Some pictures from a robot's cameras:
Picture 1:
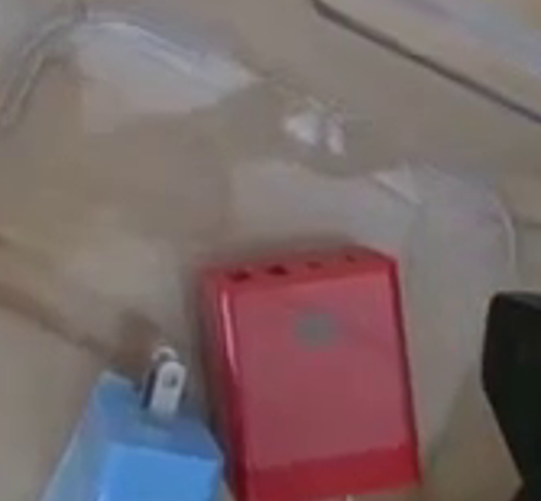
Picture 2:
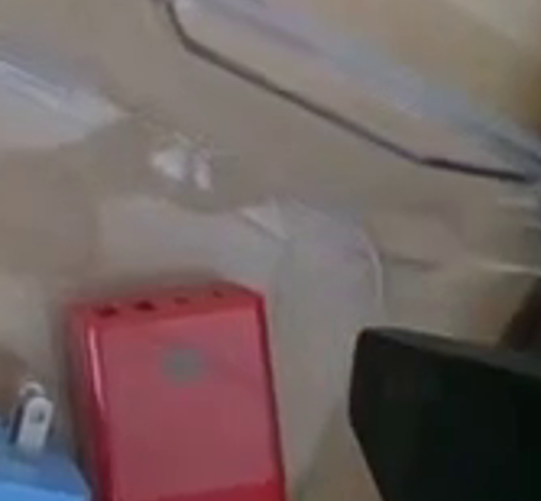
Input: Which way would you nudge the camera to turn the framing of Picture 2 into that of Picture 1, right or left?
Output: left
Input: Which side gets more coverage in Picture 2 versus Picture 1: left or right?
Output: right
